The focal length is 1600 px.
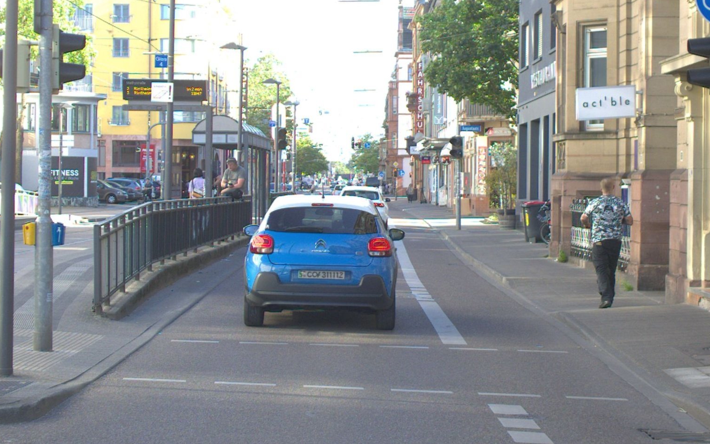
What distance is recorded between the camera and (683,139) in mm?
24631

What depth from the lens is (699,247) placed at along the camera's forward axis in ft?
70.8

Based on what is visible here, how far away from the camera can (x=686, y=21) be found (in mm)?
24626

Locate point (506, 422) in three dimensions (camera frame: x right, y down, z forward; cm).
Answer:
(95, 125, 1007)

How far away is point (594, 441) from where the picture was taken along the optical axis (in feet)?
30.6

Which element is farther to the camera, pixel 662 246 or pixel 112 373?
pixel 662 246

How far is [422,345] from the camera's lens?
1539cm

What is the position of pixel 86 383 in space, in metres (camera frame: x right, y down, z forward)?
(-1.85, 1.10, 11.00)

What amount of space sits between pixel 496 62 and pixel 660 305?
40.6m

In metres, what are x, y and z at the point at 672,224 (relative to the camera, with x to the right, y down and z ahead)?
(4.87, 0.04, 24.60)

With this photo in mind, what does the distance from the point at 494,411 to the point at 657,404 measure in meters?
1.62

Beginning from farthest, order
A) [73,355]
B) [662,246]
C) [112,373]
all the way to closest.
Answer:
[662,246]
[73,355]
[112,373]

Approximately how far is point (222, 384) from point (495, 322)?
24.2ft

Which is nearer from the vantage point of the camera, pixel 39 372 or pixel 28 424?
pixel 28 424

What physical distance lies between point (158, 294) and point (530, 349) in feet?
20.3

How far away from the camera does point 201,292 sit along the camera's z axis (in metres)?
21.9

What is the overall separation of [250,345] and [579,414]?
4735 mm

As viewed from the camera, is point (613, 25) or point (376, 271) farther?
point (613, 25)

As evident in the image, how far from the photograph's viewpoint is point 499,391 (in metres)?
11.8

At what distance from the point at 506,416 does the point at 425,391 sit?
147cm

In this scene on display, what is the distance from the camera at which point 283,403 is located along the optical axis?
1057cm

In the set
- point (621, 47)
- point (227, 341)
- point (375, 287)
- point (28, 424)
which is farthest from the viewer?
point (621, 47)

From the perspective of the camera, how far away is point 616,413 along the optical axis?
10979mm
